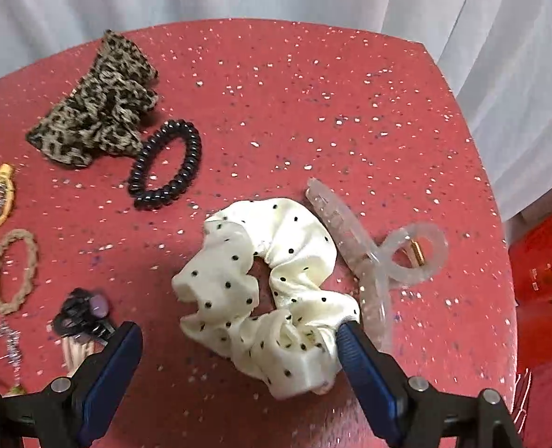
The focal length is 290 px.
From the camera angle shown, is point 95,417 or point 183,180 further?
point 183,180

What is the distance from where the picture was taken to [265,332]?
4.26 inches

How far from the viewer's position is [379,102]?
0.213m

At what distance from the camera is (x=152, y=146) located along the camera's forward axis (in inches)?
6.53

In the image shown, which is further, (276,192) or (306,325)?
(276,192)

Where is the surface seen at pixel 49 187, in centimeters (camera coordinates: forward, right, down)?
(16.3, -16.3, -3.1)

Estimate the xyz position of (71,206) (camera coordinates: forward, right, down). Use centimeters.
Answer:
(15.7, -13.5, -1.5)

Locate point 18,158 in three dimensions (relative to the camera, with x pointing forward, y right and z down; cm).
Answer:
(17.4, -22.1, -6.6)

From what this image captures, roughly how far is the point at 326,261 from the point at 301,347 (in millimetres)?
43

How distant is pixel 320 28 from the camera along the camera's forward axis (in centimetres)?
26.0

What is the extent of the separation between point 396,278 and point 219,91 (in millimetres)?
177

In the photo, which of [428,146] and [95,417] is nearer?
[95,417]

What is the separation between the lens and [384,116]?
20.6 cm

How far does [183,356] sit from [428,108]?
267 millimetres

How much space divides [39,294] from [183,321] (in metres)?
0.109

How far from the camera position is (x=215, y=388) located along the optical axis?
12.3cm

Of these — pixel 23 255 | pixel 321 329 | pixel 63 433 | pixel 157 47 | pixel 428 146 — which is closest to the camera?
pixel 63 433

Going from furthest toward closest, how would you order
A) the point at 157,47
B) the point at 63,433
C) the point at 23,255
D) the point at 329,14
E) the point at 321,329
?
the point at 329,14 → the point at 157,47 → the point at 23,255 → the point at 321,329 → the point at 63,433

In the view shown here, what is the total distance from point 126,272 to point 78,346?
53 millimetres

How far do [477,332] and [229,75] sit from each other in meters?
0.261

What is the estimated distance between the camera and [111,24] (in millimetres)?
275

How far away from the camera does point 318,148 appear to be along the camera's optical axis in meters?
0.186

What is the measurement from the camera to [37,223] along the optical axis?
15.1 cm
